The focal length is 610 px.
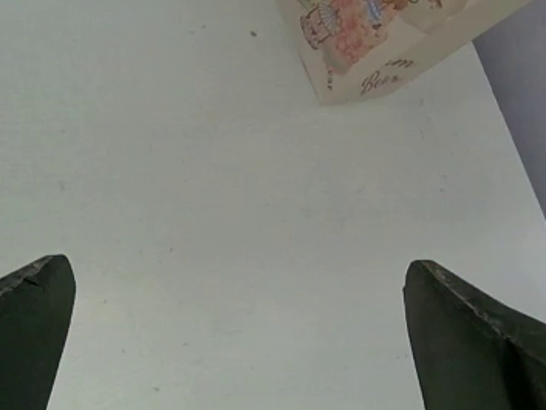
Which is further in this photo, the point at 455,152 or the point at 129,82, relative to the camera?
the point at 455,152

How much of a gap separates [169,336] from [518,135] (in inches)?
24.50

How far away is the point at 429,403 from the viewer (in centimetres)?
13.0

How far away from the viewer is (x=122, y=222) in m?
0.431

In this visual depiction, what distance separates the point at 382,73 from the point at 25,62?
312mm

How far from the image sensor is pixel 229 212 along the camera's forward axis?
49.0cm

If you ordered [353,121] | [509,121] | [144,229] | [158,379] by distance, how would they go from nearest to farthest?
[158,379] < [144,229] < [353,121] < [509,121]

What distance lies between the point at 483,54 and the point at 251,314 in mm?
592

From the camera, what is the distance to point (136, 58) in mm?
486

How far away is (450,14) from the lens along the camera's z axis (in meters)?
0.480

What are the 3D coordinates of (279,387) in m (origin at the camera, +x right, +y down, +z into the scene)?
(0.005, 0.139, 0.462)

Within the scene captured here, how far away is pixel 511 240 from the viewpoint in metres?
0.721

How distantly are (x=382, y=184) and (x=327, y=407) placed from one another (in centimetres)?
23.4

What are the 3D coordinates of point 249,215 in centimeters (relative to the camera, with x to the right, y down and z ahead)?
(-1.9, 0.9, 50.1)

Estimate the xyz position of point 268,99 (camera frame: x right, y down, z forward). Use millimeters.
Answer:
(-4, -96, 557)

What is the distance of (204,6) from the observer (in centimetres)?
54.9

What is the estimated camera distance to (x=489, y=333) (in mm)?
96

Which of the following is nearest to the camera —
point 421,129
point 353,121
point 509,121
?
point 353,121

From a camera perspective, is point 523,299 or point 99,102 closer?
point 99,102

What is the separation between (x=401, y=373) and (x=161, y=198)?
0.266 metres

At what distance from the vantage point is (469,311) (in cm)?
10.6

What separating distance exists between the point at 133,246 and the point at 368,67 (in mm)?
271
